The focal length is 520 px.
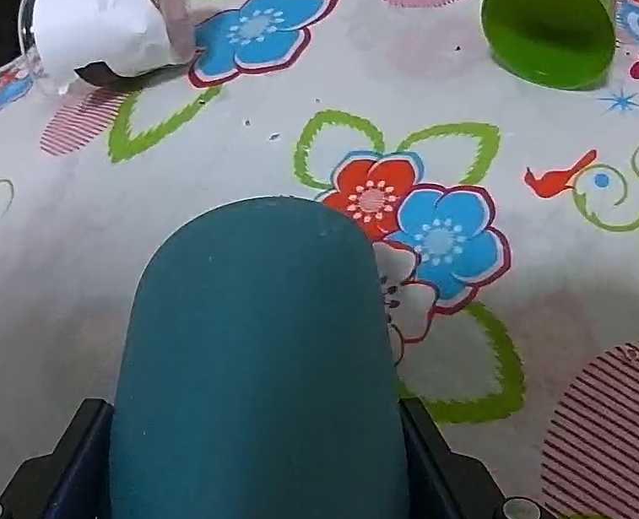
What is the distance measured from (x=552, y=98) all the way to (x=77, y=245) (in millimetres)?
203

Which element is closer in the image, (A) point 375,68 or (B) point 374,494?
(B) point 374,494

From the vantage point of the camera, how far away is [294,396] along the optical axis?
0.281 feet

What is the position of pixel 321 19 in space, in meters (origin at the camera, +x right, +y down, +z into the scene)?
(0.004, -0.122, 0.246)

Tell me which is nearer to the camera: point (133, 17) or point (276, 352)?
point (276, 352)

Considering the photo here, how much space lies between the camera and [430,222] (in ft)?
0.542

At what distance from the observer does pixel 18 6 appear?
0.742 m

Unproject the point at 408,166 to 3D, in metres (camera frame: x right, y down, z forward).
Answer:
(0.032, -0.032, 0.179)

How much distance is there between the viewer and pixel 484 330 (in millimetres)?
142

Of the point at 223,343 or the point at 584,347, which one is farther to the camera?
the point at 584,347

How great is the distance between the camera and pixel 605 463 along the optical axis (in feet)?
0.370

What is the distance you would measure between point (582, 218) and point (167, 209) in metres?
0.153

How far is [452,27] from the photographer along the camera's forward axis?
21.7 centimetres

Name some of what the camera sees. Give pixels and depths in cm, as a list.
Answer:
- teal cup (257, 417): 8.2 cm
- tabletop (636, 290): 13.4 cm
- green cup (552, 12): 18.5 cm

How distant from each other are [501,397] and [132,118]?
0.690 feet

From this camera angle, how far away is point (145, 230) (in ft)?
0.644

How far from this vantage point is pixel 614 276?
0.138 m

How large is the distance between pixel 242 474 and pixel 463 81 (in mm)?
175
